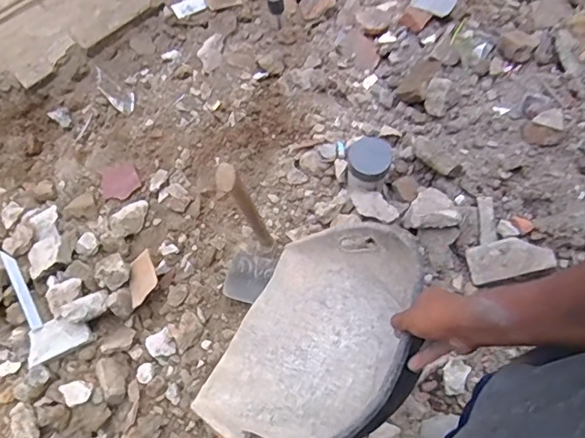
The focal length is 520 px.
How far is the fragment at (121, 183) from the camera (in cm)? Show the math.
Edge pixels: (100, 183), (141, 183)
Real span: about 12.4 cm
Span in pixels = 141 - 100 = 41 px
Depth = focal length * real span / span in pixels = 520 * 12.4 / 41 = 157.3 cm
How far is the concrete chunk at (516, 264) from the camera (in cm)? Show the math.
Edge pixels: (468, 270), (551, 249)
Real span: about 23.3 cm
Span in pixels = sqrt((551 - 468)^2 + (270 - 249)^2) = 86 px
Depth = focal length * real span / span in pixels = 520 * 23.3 / 86 = 140.9 cm
